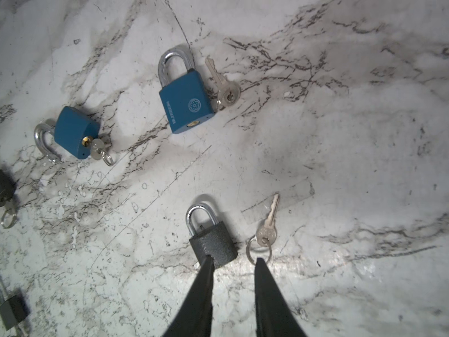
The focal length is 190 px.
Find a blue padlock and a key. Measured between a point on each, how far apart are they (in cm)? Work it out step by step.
Blue padlock: pixel (183, 95), depth ≈ 14.6 cm
Key: pixel (267, 233), depth ≈ 14.9 cm
Difference in the image plane ≈ 12.1 cm
Depth difference = 14.9 - 14.6 = 0.3 cm
Total distance = sqrt(difference in the image plane^2 + depth difference^2) = sqrt(12.1^2 + 0.3^2) = 12.1 cm
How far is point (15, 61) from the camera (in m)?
0.213
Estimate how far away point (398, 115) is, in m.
0.124
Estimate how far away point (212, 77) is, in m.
0.155
